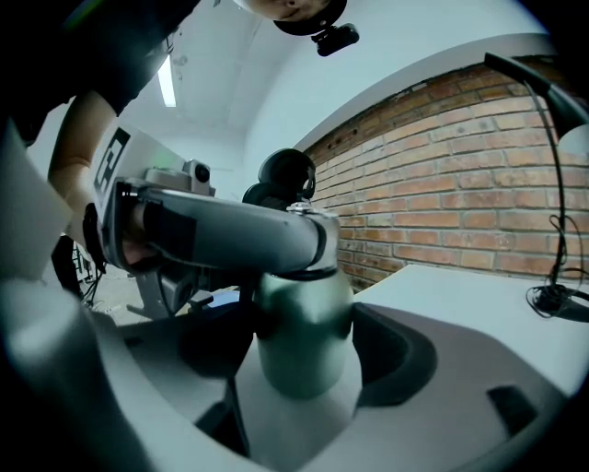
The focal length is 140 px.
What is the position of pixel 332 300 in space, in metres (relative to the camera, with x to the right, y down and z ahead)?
(0.018, 0.034, 0.069)

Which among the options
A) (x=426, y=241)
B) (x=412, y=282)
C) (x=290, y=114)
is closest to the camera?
(x=412, y=282)

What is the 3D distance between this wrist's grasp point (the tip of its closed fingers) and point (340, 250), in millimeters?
672

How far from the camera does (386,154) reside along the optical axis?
47.9 cm

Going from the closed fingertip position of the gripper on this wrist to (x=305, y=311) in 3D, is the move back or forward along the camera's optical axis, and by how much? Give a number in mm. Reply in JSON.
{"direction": "back", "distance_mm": 41}

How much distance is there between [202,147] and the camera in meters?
2.404

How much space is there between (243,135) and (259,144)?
6.141 feet

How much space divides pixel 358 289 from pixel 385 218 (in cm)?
35.9

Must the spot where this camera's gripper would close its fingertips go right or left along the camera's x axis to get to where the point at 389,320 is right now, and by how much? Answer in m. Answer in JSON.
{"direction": "right", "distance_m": 0.052}

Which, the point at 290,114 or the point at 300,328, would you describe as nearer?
the point at 300,328

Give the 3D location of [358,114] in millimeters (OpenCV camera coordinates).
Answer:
(313, -630, 558)

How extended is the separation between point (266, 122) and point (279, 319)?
6.580 ft

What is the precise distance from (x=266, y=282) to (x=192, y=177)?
4.45 inches

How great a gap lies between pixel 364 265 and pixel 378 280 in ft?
0.302

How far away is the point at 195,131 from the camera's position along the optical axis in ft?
7.545

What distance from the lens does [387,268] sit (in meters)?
0.507

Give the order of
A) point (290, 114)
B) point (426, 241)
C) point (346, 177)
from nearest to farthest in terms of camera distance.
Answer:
point (426, 241)
point (346, 177)
point (290, 114)

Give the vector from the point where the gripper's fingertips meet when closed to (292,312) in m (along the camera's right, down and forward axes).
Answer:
(0.004, -0.013, -0.041)

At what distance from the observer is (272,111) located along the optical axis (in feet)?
4.053

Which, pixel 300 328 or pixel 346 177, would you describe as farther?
pixel 346 177

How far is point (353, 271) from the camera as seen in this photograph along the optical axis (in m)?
0.661

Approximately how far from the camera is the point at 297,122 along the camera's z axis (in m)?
0.812

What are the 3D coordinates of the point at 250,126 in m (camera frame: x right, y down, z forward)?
(-0.958, -2.176, 2.293)

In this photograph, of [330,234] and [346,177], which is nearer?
[330,234]

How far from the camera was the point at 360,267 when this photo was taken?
2.052 ft

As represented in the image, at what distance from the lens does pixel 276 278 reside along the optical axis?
7.0 cm

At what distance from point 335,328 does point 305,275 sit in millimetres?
38
